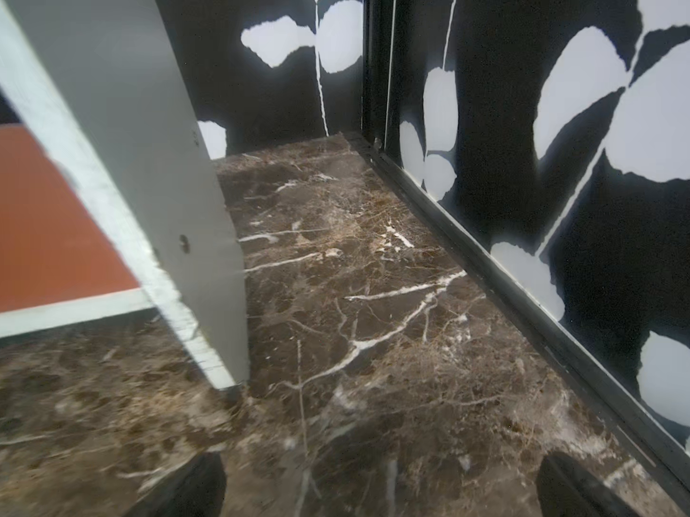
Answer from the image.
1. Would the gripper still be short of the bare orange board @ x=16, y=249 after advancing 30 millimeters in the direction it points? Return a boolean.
true
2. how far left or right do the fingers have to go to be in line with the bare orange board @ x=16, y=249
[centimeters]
left: 15.0 centimeters
